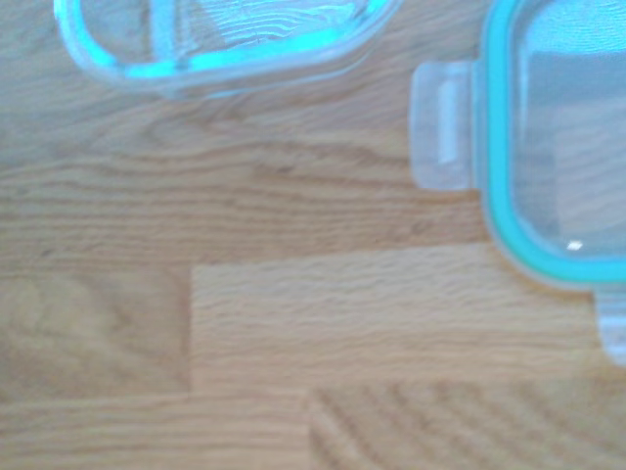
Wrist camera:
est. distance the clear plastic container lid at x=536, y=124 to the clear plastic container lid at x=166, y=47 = 6.3 inches
